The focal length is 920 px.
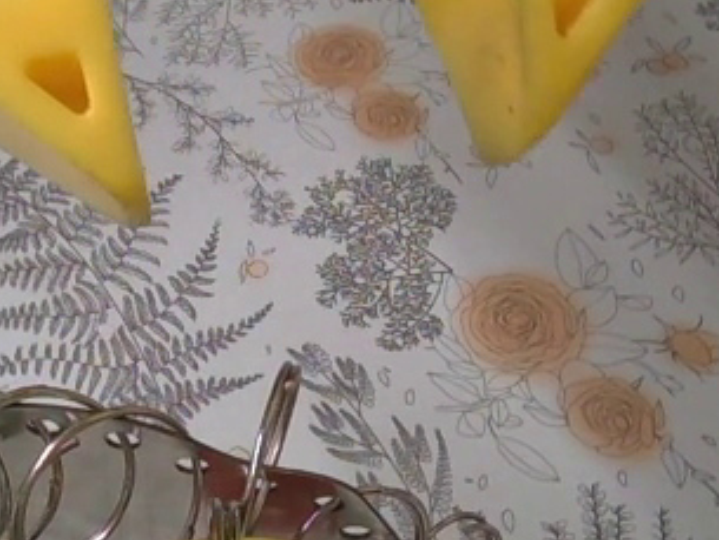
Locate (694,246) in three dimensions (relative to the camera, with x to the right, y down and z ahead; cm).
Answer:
(11.4, -0.9, 33.9)

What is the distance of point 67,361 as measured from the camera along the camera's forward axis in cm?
30.7

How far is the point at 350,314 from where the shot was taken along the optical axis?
320 millimetres

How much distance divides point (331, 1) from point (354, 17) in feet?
0.05

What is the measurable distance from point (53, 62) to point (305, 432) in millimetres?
224

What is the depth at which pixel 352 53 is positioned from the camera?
0.40 metres

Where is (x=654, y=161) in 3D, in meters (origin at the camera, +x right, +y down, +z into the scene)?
(0.108, -0.041, 0.363)

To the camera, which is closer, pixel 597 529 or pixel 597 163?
pixel 597 529

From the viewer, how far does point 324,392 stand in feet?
0.99

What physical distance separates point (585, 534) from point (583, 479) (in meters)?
0.02

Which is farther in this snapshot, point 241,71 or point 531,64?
point 241,71

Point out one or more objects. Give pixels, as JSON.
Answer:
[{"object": "keyring", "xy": [8, 486]}]

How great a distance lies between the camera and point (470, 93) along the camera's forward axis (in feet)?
0.35

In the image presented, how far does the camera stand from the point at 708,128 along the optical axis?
1.222 ft

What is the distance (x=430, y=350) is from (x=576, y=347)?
0.153 ft

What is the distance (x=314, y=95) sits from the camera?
15.12 inches

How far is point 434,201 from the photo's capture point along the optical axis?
1.151ft

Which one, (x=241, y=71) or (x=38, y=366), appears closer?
(x=38, y=366)
